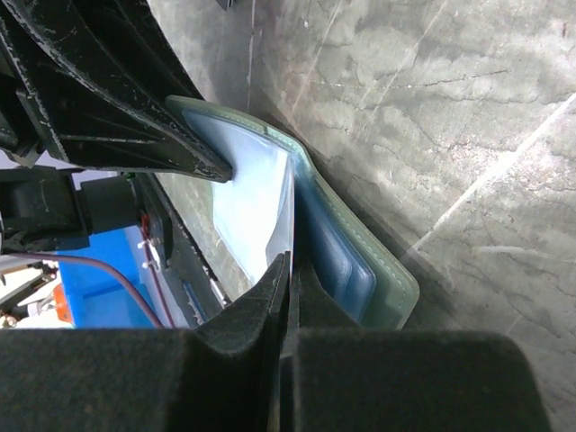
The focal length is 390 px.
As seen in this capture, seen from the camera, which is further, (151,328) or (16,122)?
(16,122)

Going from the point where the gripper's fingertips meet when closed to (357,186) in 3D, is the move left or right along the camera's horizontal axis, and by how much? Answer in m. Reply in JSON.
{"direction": "right", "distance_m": 0.023}

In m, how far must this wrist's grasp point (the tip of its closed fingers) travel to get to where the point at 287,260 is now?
0.015

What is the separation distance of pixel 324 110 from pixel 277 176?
0.040 m

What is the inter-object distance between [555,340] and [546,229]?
1.08 inches

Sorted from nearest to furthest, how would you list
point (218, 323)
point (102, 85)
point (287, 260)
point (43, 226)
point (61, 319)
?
point (218, 323), point (287, 260), point (102, 85), point (43, 226), point (61, 319)

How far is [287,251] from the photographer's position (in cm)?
15.0

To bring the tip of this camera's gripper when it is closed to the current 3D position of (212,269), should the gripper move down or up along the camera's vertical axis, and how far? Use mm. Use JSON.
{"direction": "down", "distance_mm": 26}

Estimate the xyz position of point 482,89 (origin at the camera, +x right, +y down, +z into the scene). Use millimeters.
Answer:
(47, -31, 92)

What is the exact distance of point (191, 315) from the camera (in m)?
0.398

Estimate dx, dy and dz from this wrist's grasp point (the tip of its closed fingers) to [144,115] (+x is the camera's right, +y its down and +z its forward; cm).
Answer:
(-6.5, -6.2, 2.4)

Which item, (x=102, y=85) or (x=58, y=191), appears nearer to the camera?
(x=102, y=85)

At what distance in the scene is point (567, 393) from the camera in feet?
0.295

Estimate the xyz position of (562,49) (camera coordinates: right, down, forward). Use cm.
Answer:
(5.6, -3.4, 7.6)

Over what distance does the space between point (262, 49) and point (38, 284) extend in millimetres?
1410

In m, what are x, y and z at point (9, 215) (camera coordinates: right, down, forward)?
(-0.264, 0.000, 0.382)

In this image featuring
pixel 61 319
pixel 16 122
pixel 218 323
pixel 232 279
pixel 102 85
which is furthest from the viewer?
pixel 61 319

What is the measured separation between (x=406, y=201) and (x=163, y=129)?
116mm

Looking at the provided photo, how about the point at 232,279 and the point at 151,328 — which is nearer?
the point at 151,328

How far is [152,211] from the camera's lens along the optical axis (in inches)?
17.03

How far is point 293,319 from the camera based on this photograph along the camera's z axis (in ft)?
0.279

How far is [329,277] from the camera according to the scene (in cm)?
14.2

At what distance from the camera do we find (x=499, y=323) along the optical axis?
0.334ft

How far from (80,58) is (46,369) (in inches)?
5.82

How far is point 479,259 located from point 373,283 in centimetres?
3.5

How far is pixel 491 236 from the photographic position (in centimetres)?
9.8

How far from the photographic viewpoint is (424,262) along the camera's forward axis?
0.121m
